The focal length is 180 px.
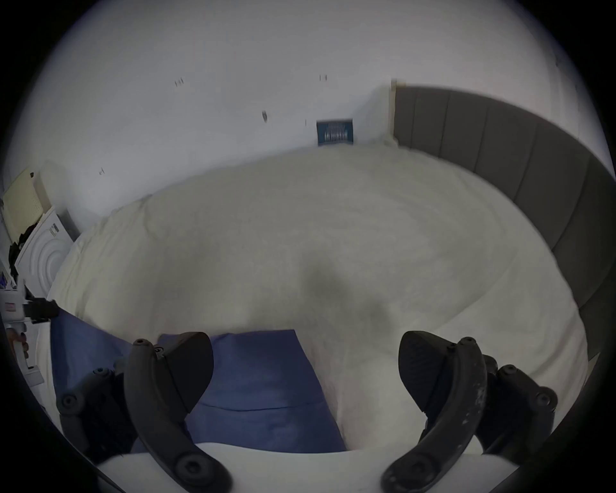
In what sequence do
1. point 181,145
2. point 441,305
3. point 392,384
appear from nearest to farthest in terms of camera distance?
point 392,384 < point 441,305 < point 181,145

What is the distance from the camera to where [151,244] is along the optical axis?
1.056 ft

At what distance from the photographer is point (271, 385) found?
5.20 inches

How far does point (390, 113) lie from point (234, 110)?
68.7cm

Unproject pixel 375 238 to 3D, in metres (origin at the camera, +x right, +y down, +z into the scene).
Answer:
(0.098, -0.012, 0.254)

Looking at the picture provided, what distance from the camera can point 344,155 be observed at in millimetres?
540

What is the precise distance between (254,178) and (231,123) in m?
0.399

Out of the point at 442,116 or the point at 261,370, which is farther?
the point at 442,116

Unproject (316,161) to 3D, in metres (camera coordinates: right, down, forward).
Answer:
(0.025, -0.264, 0.524)

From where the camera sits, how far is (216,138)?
0.646 m

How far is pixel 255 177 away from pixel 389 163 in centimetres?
38.7

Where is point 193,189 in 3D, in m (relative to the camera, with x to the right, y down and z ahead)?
(-0.383, -0.192, 0.515)

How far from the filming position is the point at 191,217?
371 millimetres

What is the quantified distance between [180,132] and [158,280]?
71.9 cm

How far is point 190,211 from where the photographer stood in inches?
15.67

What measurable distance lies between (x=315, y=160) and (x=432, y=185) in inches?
13.87

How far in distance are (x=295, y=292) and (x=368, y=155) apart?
508mm

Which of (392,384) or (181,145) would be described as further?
(181,145)

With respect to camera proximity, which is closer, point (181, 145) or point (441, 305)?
point (441, 305)

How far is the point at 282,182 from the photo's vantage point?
17.04 inches

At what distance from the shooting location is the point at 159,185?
684 millimetres

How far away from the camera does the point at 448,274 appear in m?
0.192

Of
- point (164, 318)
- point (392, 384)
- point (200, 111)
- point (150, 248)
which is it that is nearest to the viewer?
point (392, 384)
